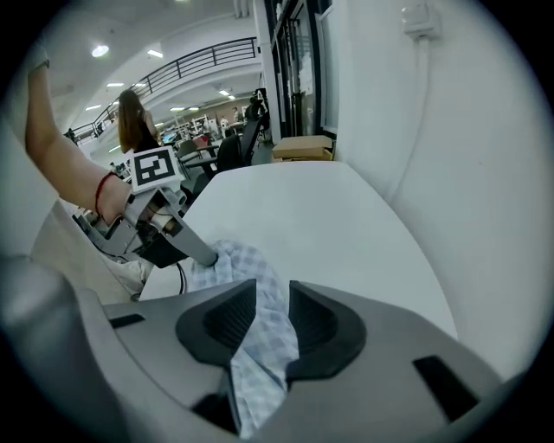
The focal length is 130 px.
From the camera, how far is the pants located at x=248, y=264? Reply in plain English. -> 217 millimeters, roughly.
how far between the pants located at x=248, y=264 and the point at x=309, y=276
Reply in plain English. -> I get 106 millimeters.
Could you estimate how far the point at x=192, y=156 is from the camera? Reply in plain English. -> Its depth is about 2401 millimeters.
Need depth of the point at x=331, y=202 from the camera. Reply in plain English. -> The depth is 339 millimeters.
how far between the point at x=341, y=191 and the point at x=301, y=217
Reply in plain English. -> Looks like 175 millimeters.
